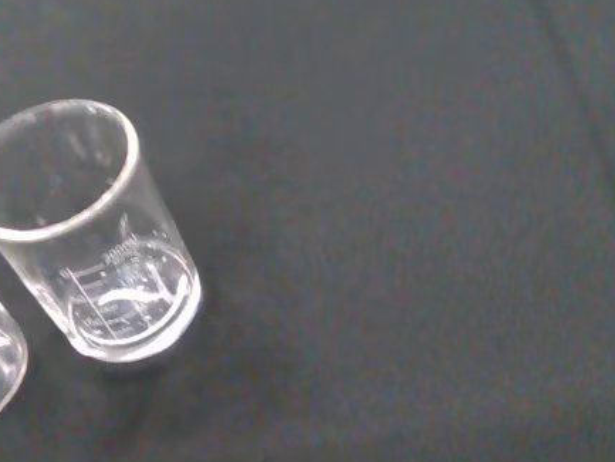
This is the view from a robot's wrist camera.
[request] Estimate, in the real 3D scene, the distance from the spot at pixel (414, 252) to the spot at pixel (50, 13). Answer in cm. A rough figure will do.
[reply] 29 cm.
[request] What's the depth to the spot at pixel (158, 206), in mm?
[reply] 333 mm.
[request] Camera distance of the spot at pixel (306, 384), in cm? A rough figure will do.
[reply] 35 cm.
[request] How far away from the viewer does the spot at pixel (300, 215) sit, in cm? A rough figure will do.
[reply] 40 cm.
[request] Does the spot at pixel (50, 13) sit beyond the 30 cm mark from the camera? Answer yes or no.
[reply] Yes.
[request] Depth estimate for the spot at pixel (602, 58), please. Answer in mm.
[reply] 432 mm.
